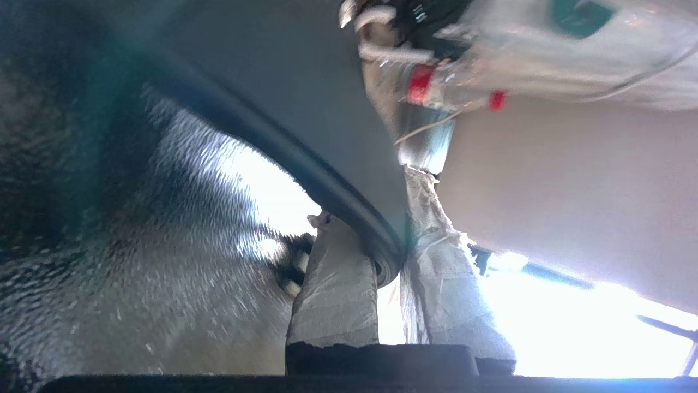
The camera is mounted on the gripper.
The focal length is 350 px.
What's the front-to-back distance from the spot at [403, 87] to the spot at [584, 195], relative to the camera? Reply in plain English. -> That's about 13.3 cm.
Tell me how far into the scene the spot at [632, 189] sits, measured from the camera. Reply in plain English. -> Maybe 66.6 cm.
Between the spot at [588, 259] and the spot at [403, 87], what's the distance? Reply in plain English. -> Best guess: 52.0 cm.
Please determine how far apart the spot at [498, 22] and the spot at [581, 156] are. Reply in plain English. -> I'd say 37.3 cm.
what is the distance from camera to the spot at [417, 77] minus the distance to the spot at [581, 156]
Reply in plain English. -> Estimated -16.0 cm.
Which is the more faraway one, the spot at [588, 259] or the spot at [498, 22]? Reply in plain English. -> The spot at [588, 259] is more distant.
